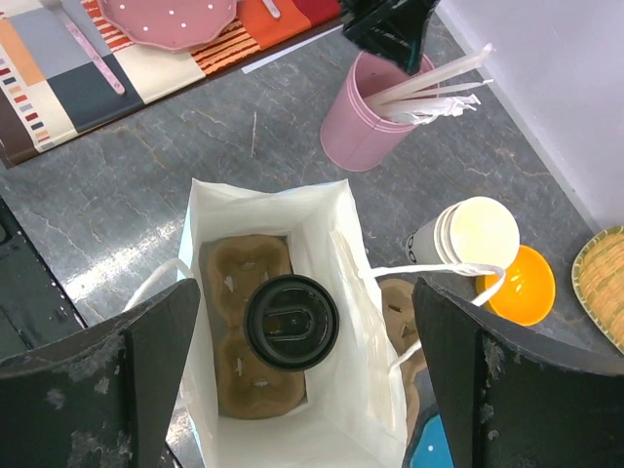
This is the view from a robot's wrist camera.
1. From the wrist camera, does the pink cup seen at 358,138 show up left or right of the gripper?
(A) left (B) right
(B) right
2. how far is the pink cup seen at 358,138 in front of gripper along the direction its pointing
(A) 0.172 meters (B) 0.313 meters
(B) 0.313 meters
